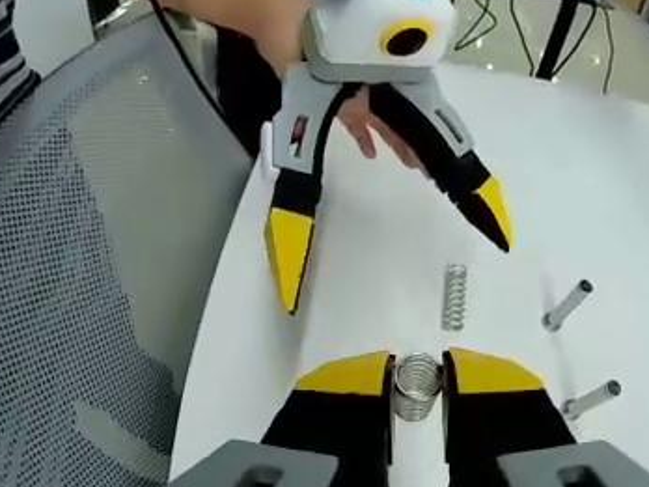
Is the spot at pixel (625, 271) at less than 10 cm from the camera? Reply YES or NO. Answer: NO
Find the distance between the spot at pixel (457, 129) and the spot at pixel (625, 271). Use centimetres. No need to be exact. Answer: It's about 23 cm.
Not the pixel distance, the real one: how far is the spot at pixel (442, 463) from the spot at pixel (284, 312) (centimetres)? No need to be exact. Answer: The distance is about 15 cm.
